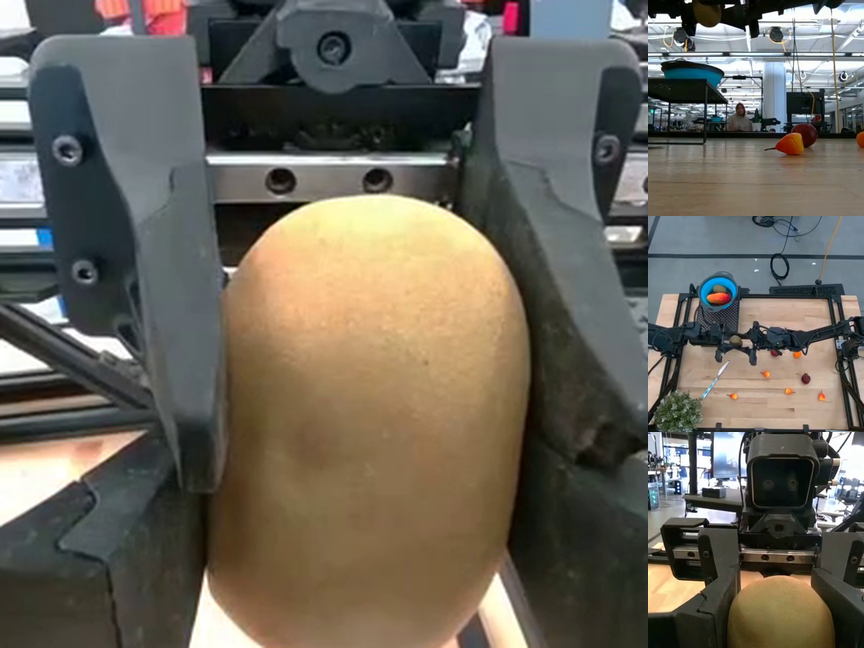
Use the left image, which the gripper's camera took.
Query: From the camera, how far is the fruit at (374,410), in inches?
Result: 3.2 in.
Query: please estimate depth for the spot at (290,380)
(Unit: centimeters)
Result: 8.2 cm.
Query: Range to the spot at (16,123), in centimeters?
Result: 13.4 cm.
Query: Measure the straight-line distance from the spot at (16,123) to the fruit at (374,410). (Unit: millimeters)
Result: 103 mm.
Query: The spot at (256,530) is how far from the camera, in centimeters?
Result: 8.6 cm.
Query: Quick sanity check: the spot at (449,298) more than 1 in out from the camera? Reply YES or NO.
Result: YES.
